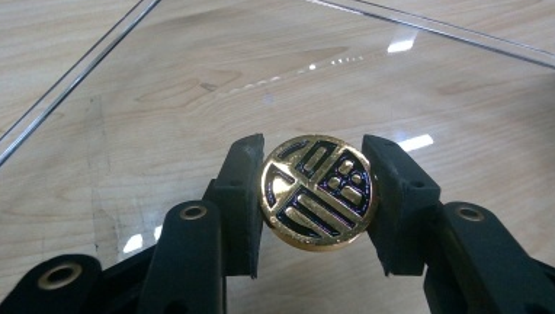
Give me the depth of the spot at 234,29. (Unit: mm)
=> About 210 millimetres.
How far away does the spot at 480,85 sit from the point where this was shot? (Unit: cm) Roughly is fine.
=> About 19 centimetres.
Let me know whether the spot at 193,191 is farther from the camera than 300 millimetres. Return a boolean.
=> False
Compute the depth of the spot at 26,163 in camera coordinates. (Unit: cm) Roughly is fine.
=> About 15 centimetres.
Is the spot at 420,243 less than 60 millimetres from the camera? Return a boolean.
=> False
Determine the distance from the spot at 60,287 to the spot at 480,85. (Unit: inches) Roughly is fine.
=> About 9 inches.
